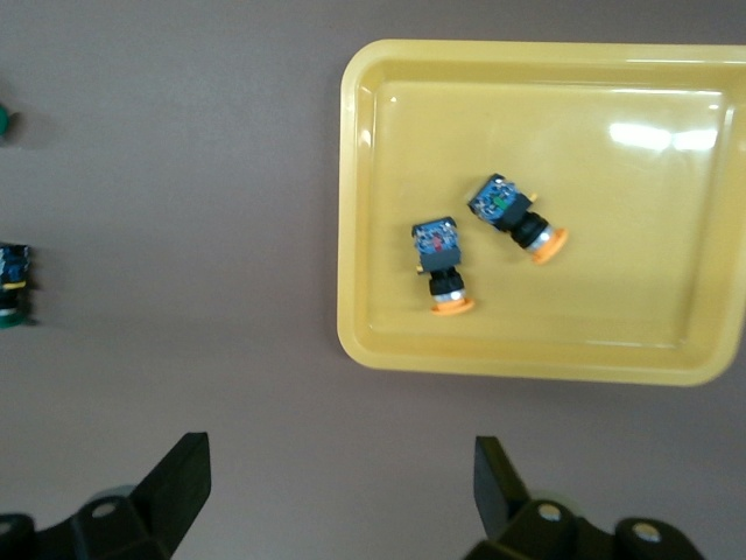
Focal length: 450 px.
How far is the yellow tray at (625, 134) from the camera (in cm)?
36.1
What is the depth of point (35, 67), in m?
0.390
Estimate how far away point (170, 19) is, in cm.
37.4
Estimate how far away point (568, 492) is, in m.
0.437
